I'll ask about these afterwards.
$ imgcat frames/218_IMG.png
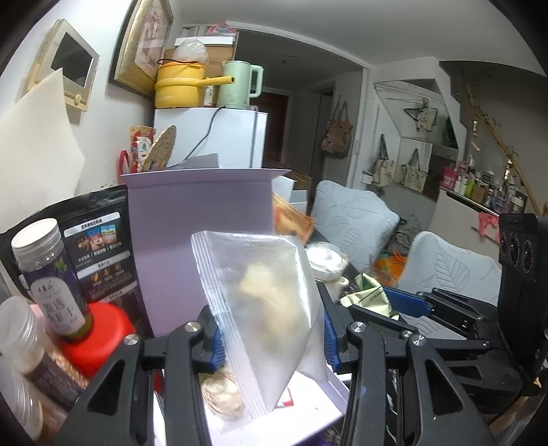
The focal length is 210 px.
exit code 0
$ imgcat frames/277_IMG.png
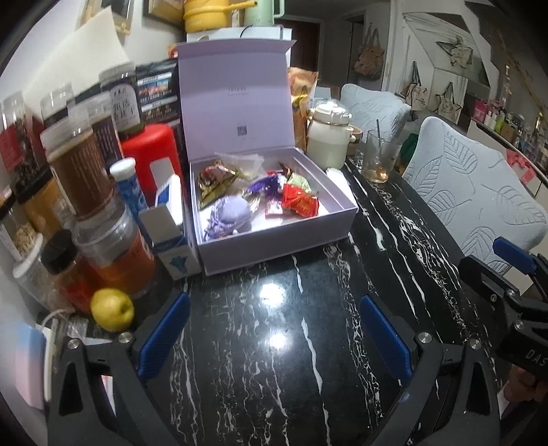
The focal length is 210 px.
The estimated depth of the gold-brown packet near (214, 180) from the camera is 352 mm.
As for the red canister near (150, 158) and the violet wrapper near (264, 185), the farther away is the violet wrapper.
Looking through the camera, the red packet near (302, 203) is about 325 mm away.
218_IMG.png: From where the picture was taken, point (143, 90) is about 585 mm away.
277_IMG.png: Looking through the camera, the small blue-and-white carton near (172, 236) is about 208 mm away.
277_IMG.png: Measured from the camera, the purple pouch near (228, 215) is 289 mm away.
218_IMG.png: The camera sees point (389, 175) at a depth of 1927 mm.
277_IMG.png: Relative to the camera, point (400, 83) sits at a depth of 1325 mm.
